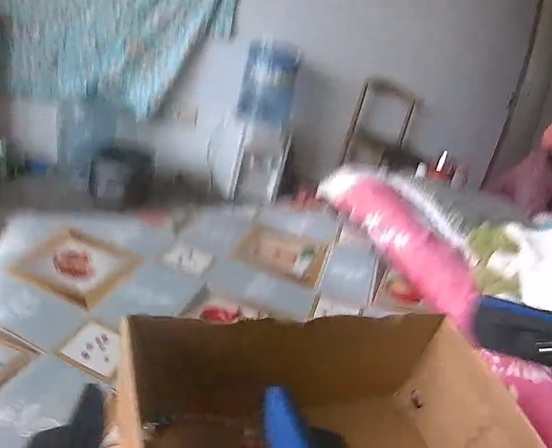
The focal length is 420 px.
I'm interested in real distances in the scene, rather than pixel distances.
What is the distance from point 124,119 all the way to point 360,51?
1236 mm

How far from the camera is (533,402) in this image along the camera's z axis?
0.44 metres

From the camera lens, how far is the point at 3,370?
0.30 m

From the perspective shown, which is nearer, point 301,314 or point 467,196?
point 301,314

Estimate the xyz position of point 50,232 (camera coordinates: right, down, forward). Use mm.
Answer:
(-302, 4, 515)

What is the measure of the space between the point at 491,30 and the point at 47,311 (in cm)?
274.9

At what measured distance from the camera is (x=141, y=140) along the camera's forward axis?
1.94 meters

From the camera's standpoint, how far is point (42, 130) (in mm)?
1721

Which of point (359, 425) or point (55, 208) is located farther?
point (55, 208)

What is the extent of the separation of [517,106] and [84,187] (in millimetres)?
2421

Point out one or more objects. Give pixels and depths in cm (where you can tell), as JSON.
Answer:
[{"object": "water dispenser", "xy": [264, 106]}, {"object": "table", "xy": [42, 306], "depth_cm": 39.0}]

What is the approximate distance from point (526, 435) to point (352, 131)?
2082 mm

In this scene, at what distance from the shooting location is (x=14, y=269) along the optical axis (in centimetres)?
42.7

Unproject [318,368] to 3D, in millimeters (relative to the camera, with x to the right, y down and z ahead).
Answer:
(42, 128, 367)

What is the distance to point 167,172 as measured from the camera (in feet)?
6.76

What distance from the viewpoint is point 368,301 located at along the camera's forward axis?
1.852ft

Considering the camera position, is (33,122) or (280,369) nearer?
(280,369)

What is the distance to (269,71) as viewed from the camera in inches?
70.17
